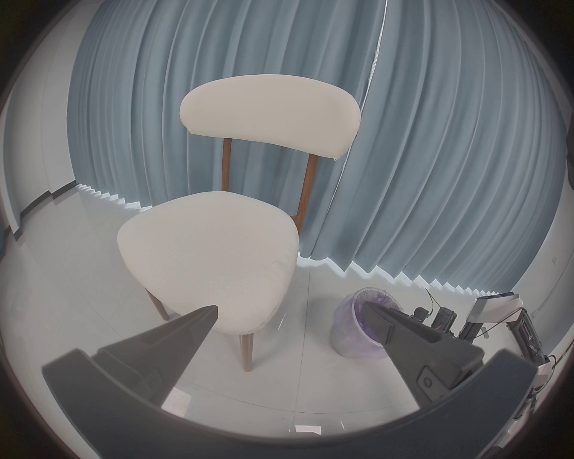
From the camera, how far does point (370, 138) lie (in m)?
0.56

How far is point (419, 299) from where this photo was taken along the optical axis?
79.2 centimetres

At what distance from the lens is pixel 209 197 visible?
0.44 m

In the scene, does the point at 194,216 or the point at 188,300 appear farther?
the point at 194,216

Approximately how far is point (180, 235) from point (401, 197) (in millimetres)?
892

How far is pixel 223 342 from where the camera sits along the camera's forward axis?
474 mm

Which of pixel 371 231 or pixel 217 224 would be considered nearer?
pixel 217 224

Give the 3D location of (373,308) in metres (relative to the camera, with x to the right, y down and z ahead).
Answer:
(0.050, 0.046, 0.077)

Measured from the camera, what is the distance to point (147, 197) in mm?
885

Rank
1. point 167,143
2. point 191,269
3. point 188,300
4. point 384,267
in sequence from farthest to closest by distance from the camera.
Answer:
point 384,267 > point 167,143 > point 191,269 > point 188,300

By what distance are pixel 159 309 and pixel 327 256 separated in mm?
877

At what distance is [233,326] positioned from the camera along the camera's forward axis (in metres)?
0.18

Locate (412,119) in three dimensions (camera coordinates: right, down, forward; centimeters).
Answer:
(52.9, -46.2, 45.1)

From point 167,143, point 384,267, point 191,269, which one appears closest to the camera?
point 191,269

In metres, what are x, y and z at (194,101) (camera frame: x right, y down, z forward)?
(-0.254, -0.354, 0.309)

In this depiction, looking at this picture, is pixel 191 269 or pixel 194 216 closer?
pixel 191 269

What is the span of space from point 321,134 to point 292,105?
0.329ft

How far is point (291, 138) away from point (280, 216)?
0.21 meters

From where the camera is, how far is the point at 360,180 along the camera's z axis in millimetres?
692

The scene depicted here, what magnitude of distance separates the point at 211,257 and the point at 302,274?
0.65 meters

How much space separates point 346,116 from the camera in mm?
257

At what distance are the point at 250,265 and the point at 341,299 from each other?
26.06 inches

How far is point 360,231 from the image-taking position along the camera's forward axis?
732mm
